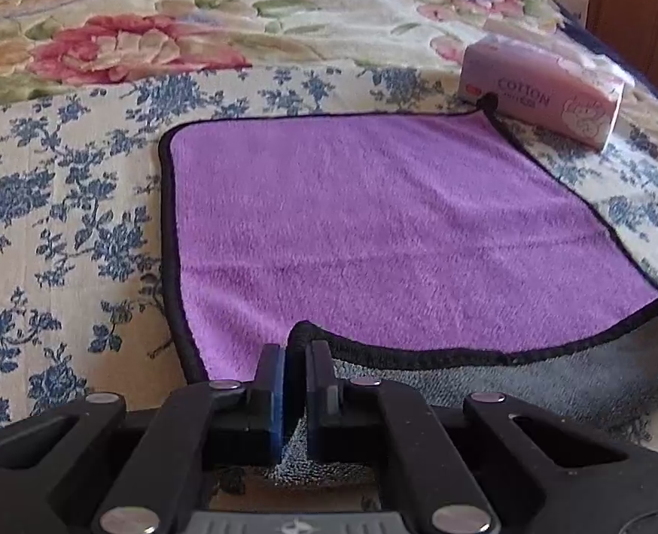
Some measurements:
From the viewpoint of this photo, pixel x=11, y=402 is 8.1 inches away.
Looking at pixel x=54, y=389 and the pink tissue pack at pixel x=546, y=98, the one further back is the pink tissue pack at pixel x=546, y=98.
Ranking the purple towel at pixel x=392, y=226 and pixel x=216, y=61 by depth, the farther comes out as pixel x=216, y=61.
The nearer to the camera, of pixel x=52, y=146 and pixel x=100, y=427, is pixel x=100, y=427.
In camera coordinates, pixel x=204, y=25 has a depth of 26.8 inches.
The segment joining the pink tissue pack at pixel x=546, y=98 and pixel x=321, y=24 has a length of 15.3 inches.
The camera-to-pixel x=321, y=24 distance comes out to 28.8 inches.
